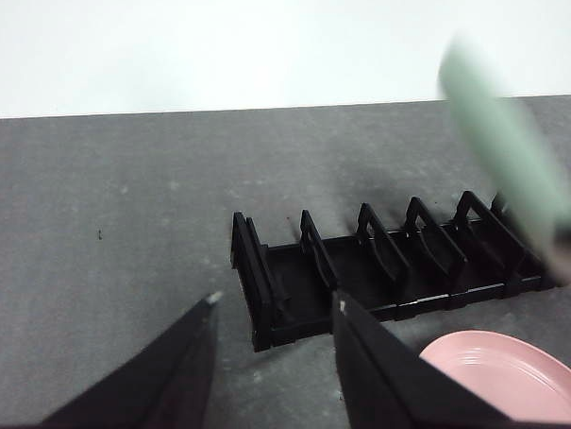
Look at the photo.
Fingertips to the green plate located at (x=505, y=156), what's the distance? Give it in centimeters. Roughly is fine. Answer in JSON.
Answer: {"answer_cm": 23}
